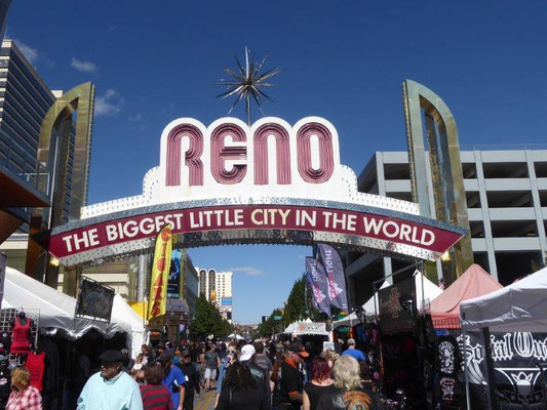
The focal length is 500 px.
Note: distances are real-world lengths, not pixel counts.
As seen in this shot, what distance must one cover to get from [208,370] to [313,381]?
607 inches

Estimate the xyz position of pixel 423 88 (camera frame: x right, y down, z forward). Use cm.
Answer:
(444, -346, 1502)

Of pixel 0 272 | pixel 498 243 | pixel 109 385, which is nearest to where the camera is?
pixel 109 385

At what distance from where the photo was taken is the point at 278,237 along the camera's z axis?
1389cm

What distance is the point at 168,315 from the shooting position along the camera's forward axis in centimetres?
4739

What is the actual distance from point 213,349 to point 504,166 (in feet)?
137

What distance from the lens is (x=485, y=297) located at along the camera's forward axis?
7.31 meters

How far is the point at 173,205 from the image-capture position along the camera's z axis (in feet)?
45.0

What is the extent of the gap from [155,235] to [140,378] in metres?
5.52

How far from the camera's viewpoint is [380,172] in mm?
52008

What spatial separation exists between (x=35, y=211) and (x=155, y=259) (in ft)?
15.1

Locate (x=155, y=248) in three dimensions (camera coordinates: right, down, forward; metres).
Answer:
(-2.88, 1.06, 12.03)

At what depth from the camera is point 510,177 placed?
5440 cm

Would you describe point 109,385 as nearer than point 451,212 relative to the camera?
Yes

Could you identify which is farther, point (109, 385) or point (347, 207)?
point (347, 207)

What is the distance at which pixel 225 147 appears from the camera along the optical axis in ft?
49.1

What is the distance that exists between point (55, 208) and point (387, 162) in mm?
42607

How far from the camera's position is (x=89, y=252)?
44.1ft

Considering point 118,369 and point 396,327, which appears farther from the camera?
point 396,327

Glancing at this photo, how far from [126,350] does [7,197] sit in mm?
5620

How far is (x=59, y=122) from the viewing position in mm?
14553

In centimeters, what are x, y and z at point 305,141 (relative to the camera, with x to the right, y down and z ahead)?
(96, -192, 1520)

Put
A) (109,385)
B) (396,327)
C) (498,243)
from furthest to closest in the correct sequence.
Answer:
(498,243) → (396,327) → (109,385)
